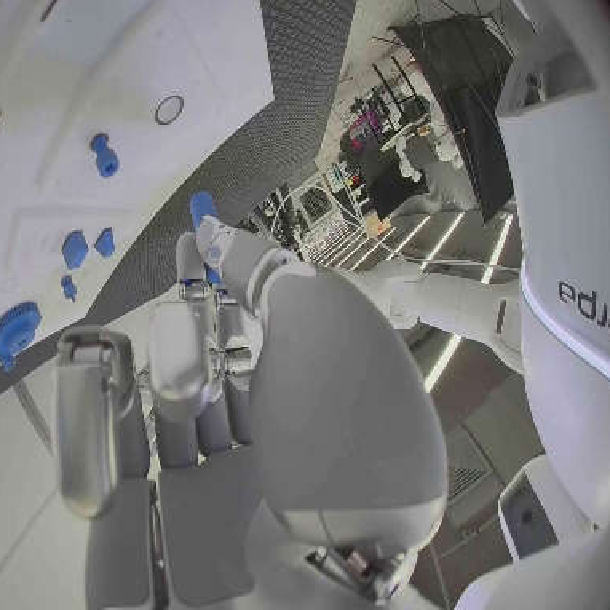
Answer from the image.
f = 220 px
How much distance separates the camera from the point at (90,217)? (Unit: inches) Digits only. 5
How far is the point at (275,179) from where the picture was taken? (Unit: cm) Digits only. 50
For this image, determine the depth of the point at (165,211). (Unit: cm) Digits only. 24
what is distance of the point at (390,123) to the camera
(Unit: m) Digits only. 1.99
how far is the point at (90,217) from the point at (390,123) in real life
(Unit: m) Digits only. 2.67
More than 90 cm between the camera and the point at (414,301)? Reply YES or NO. NO
